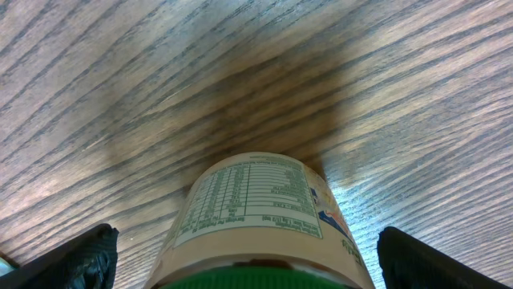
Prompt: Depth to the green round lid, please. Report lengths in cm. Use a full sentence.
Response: As far as I can tell, the green round lid is 5.6 centimeters from the camera.

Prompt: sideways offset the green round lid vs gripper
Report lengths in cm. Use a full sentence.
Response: The sideways correction needed to align the end effector with the green round lid is 0.5 centimeters to the left.

